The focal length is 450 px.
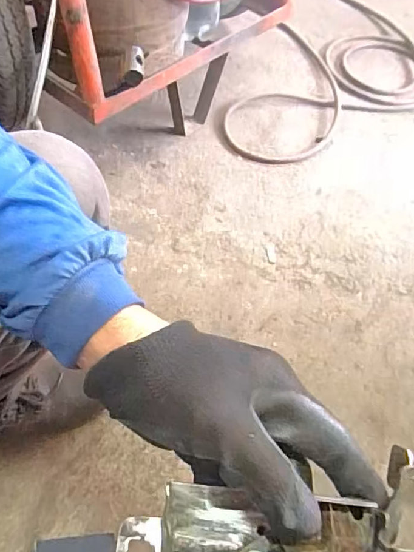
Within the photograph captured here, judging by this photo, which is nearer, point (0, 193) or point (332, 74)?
point (0, 193)

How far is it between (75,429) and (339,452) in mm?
563

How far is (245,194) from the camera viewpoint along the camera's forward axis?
1060 millimetres

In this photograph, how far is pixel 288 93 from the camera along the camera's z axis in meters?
1.278

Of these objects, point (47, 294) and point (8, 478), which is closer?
point (47, 294)

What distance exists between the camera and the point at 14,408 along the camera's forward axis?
0.616m

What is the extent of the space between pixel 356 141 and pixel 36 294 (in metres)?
1.122

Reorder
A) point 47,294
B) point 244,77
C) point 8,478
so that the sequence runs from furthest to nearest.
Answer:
point 244,77
point 8,478
point 47,294

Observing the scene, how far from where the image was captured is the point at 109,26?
798 mm

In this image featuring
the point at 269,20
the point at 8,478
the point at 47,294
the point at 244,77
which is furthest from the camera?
the point at 244,77

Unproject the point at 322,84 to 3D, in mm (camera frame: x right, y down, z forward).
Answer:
(296, -527, 1312)

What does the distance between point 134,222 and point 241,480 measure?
2.542ft

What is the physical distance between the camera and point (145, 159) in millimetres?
1054

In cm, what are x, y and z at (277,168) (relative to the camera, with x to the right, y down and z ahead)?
(15.1, -25.6, 112.4)

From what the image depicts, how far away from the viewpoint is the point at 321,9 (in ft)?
5.041

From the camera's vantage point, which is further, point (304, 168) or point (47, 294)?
point (304, 168)

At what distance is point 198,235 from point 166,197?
12.1cm

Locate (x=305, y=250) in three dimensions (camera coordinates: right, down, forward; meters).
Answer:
(0.190, -0.056, 1.017)

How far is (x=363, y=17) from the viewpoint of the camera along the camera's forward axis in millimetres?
1569

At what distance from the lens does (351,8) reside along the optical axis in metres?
1.596

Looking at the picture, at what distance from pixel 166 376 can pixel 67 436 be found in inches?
22.06

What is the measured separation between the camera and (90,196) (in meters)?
0.378

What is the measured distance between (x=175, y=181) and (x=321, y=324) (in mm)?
441
